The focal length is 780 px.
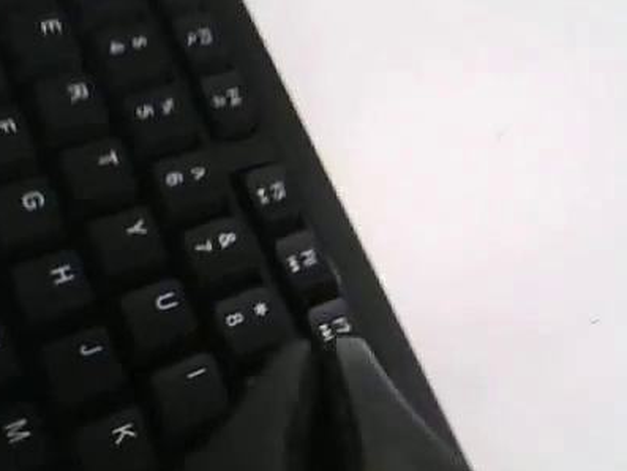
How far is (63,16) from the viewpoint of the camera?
195 mm

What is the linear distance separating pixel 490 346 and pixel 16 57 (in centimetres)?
15.1

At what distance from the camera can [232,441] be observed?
0.276 ft

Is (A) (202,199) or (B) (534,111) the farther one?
(B) (534,111)

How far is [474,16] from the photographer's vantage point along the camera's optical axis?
0.28m

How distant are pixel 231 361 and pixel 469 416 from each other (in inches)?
3.11

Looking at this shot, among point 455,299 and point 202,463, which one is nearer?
point 202,463

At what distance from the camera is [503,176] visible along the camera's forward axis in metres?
0.26

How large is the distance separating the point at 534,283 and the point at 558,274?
0.034ft

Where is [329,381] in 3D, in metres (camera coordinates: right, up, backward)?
(0.002, -0.019, -0.101)

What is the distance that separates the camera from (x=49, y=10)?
0.19m

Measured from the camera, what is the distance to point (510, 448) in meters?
0.22

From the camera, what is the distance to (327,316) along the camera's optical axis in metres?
0.19

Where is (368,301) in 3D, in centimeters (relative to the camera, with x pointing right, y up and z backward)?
(1.4, -1.6, -19.6)

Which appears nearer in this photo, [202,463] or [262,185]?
[202,463]

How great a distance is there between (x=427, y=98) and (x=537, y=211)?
0.05 m

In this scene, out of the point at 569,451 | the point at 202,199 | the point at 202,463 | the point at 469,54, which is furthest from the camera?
the point at 469,54

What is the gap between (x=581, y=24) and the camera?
29.5 centimetres

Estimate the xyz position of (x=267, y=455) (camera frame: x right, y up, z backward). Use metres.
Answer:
(-0.005, -0.023, -0.081)

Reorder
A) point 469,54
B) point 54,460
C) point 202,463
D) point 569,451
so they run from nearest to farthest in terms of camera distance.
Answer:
point 202,463 → point 54,460 → point 569,451 → point 469,54

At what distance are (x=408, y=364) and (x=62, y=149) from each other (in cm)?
9.9

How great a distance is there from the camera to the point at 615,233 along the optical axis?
26.3 cm

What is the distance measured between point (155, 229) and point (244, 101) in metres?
0.04
